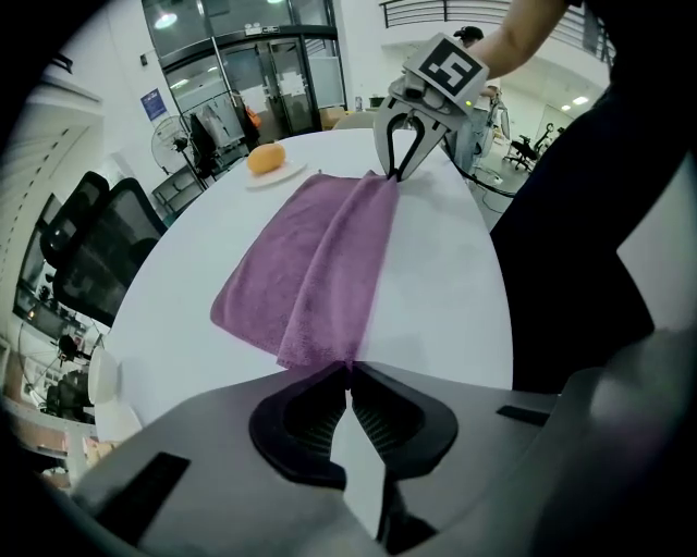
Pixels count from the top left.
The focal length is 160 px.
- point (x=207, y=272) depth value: 0.184 m
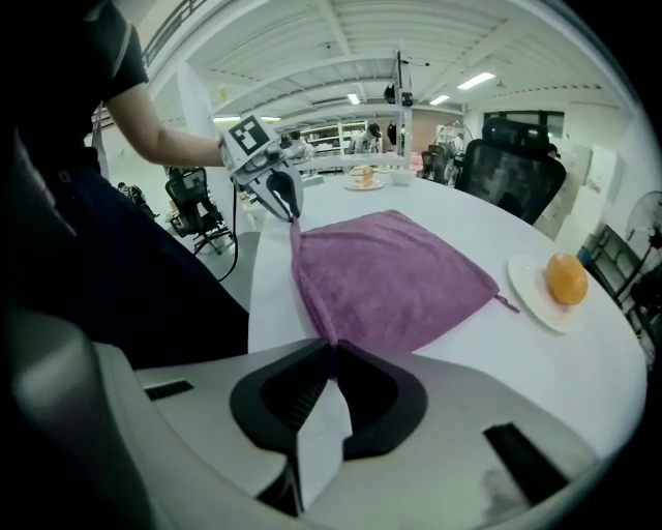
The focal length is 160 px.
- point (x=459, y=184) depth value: 0.662 m
